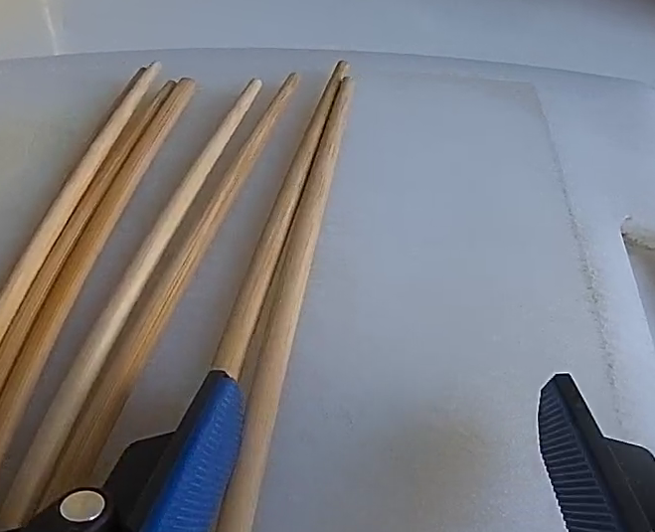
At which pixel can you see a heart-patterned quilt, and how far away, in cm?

There isn't a heart-patterned quilt in this view.

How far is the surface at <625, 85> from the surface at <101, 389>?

The surface at <625, 85> and the surface at <101, 389> are 22.4 cm apart.

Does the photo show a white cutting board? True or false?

True.

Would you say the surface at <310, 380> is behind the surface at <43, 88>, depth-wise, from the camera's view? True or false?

False.

